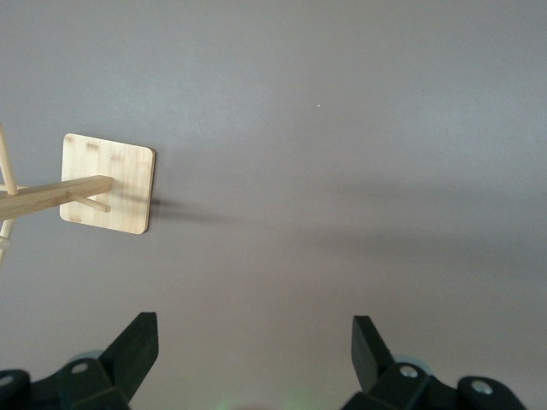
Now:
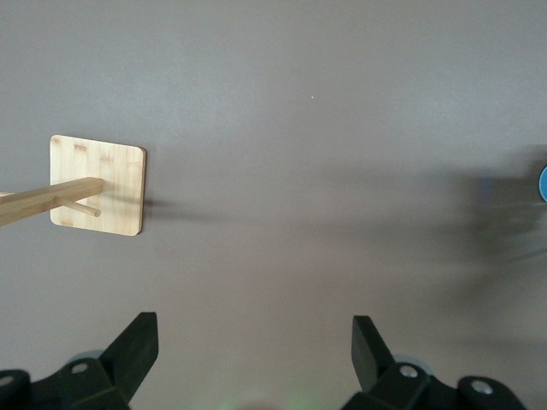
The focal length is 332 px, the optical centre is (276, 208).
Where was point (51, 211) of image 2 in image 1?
[61, 206]
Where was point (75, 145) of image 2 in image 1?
[88, 144]
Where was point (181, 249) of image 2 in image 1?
[185, 249]
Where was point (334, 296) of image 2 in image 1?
[334, 301]
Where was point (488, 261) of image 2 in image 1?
[486, 271]
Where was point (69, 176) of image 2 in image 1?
[80, 173]
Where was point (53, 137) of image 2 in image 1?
[66, 135]
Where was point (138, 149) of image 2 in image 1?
[148, 149]
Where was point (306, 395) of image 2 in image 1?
[303, 398]
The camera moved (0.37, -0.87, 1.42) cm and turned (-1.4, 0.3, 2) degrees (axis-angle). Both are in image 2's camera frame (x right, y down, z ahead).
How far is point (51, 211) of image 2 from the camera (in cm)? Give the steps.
Match in image 1: (61, 206)
Lens distortion: small
Without the rotation = (61, 206) rotated by (1.4, -0.3, -2) degrees = (58, 205)
Parallax in x = 58 - 51 = 7 px, too small to triangulate
Depth by eye ~ 58.8 cm
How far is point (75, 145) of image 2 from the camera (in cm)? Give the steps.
Match in image 1: (88, 144)
Lens distortion: small
Without the rotation = (88, 144) rotated by (1.4, -0.3, -2) degrees = (83, 142)
Parallax in x = 83 - 75 = 8 px, too small to triangulate
Depth by eye ~ 56.3 cm
